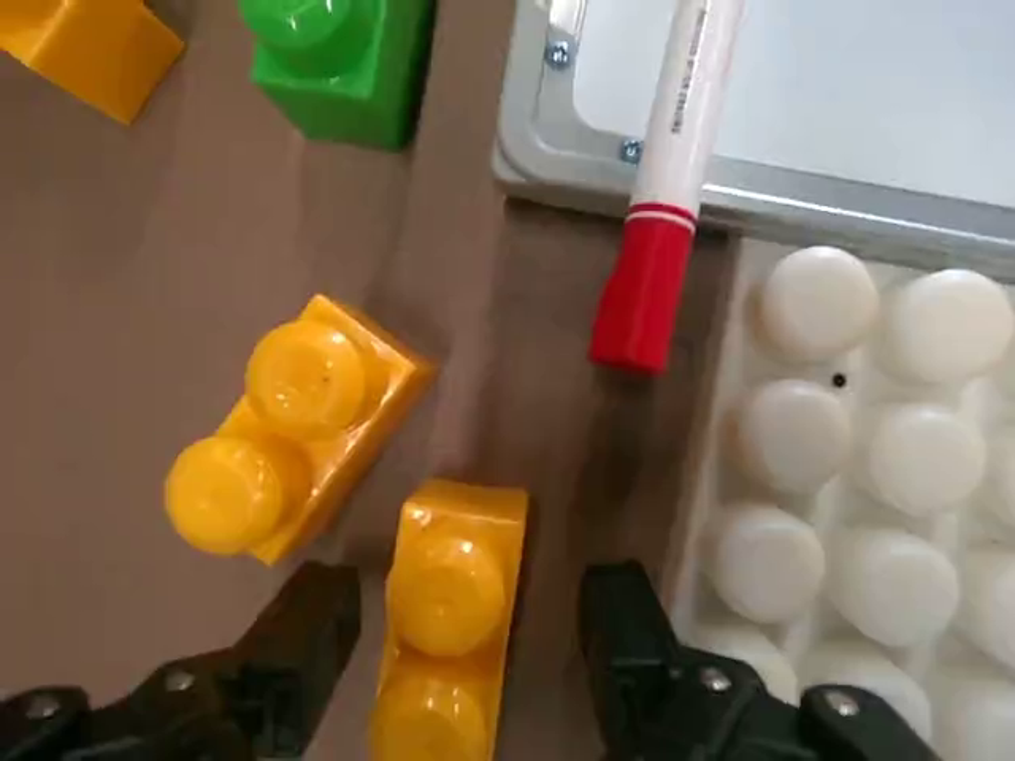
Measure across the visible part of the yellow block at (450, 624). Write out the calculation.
Physical size ≈ 2.9 cm
Opposite edges: (385, 617), (509, 632)
Size in pixels = √((509 - 385)² + (632 - 617)²) = 125 px
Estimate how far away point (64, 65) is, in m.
0.158
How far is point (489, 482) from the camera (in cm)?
18.5
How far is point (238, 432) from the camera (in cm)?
14.1
